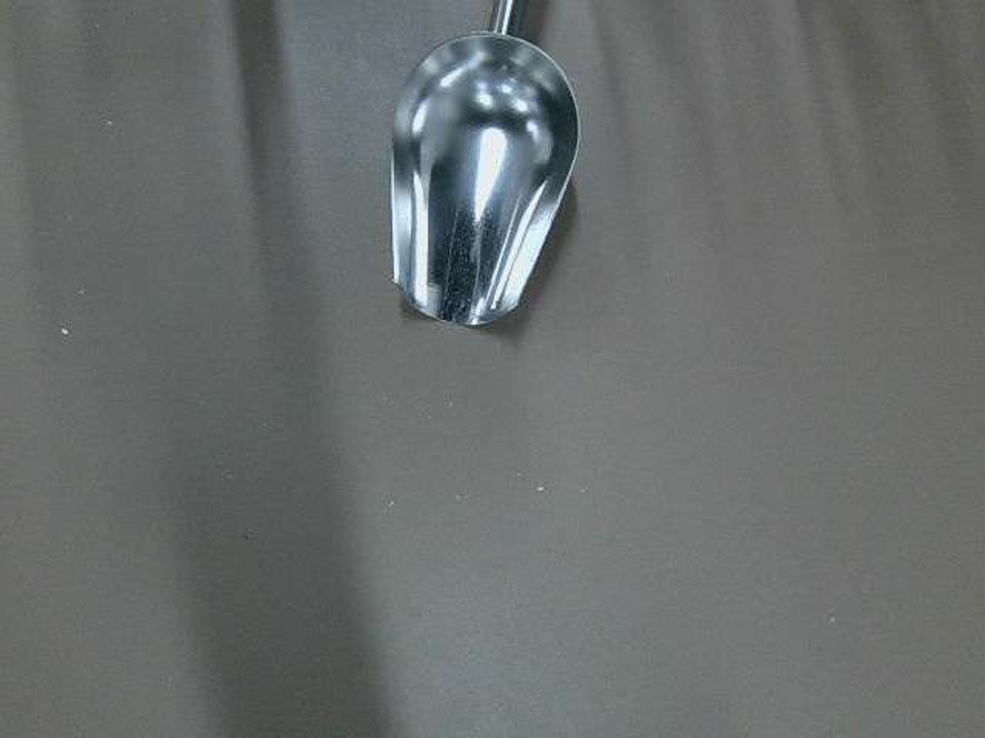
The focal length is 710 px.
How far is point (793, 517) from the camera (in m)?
0.401
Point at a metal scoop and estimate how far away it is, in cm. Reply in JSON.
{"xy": [487, 111], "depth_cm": 37.1}
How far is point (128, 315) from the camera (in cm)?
38.7
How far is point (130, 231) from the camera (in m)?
0.390
